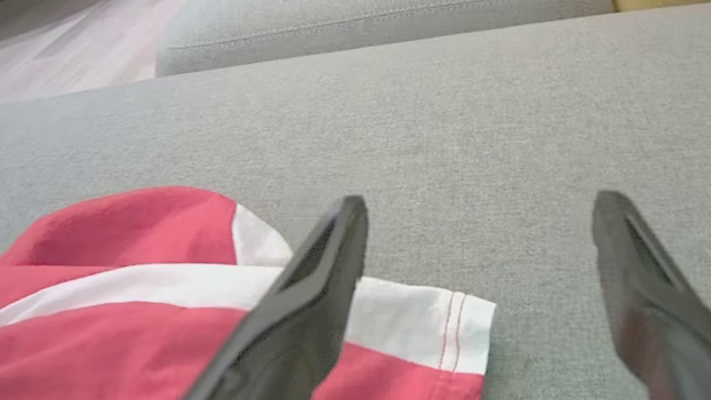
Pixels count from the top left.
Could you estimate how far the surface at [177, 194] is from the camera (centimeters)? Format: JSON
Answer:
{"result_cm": 28.6}
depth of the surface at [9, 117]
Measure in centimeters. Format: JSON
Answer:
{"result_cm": 56.6}
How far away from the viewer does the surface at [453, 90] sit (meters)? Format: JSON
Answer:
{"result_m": 0.362}
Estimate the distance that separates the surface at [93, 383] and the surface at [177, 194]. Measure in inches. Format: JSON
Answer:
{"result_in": 4.1}
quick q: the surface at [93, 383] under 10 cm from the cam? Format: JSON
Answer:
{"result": false}
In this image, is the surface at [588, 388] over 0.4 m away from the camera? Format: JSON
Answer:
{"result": false}
